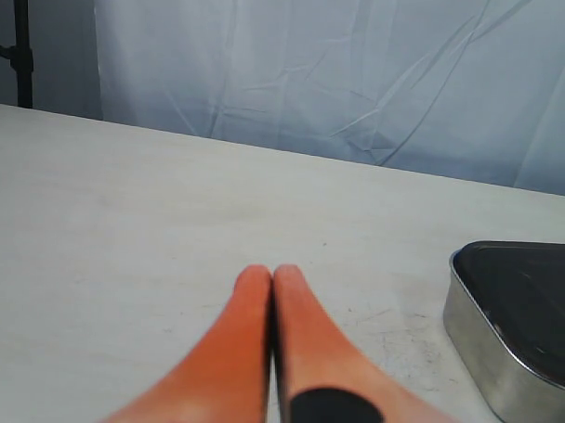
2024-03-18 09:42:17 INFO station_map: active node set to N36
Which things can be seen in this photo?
Gripper fingers, a table, a metal-sided object, a hanging sheet and a dark pole
Up or down, in the image from the gripper's camera, to point the fingers at the spot at (490, 348)?
down
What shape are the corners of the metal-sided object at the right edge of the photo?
Its visible corners are rounded.
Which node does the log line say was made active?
N36
Check: the spot at (490, 348) lies to the left of the end effector?
No
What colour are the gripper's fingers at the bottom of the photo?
Orange-red
